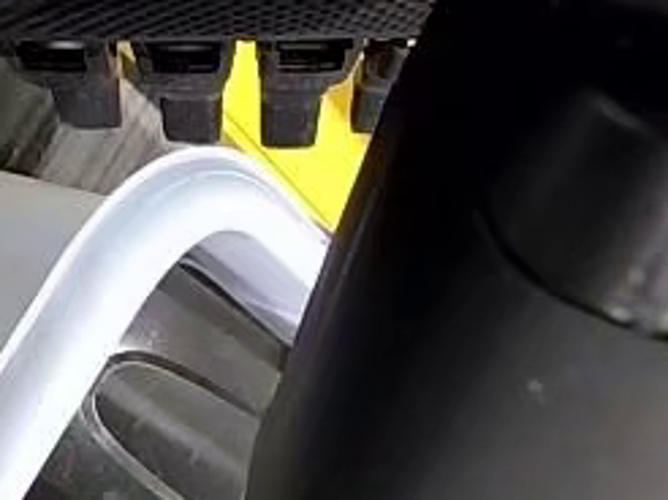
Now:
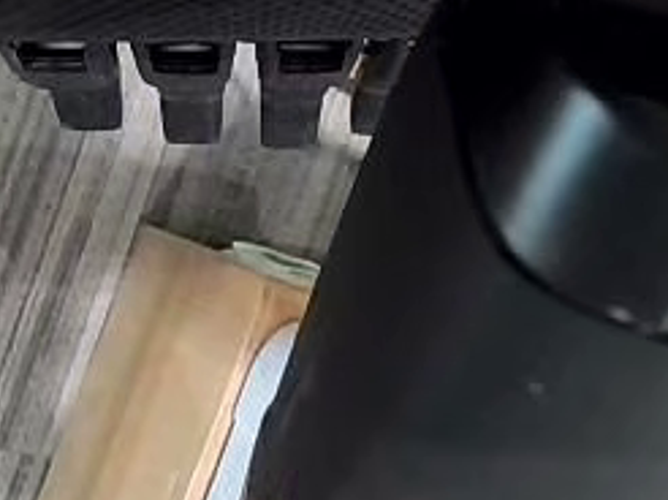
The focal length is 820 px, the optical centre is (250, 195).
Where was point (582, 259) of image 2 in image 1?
on the gripper
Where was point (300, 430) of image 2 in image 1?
on the gripper
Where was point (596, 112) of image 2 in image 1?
moved
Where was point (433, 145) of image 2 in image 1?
on the gripper
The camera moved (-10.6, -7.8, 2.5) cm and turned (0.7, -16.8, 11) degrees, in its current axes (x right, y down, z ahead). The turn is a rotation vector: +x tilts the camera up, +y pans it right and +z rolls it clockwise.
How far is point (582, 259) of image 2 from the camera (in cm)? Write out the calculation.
Match in image 1: it moves with the camera, so can't triangulate
Depth ≈ 7.0 cm
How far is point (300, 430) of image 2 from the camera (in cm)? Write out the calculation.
Match in image 1: it moves with the camera, so can't triangulate
Depth ≈ 9.8 cm
